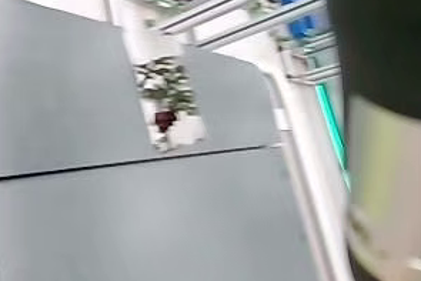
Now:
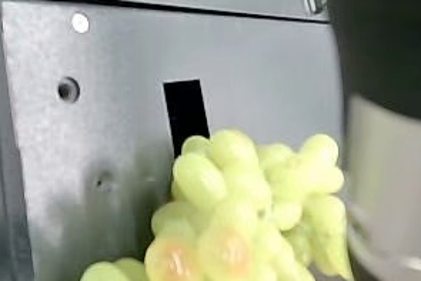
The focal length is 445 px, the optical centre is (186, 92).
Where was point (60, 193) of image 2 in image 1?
out of view
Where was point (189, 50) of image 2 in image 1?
out of view
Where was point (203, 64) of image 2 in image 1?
out of view
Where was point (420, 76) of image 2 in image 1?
on the gripper
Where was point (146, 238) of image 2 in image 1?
out of view
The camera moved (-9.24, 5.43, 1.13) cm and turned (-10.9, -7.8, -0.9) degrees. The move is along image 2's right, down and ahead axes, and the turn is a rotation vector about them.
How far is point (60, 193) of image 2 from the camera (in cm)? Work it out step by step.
Match in image 1: out of view, so can't triangulate
Depth by eye ~ 20.1 cm
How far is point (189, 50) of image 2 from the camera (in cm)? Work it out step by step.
Match in image 1: out of view, so can't triangulate
Depth by eye ~ 29.4 cm
